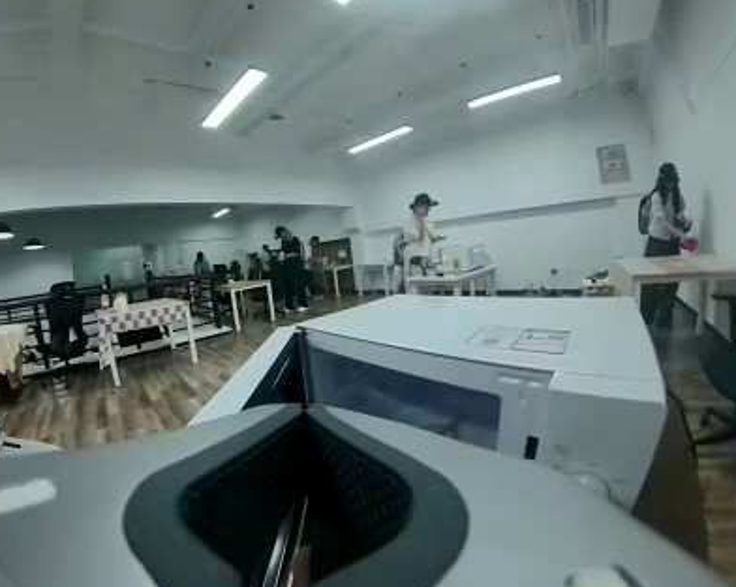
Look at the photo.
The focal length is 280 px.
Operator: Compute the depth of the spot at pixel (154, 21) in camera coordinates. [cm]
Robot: It's 153.8 centimeters away.
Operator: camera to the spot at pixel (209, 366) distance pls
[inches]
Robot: Roughly 111.0 inches from the viewpoint.
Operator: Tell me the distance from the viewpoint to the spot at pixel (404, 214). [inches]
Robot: Close to 223.5 inches.
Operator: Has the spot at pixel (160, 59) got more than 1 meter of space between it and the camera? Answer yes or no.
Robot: yes
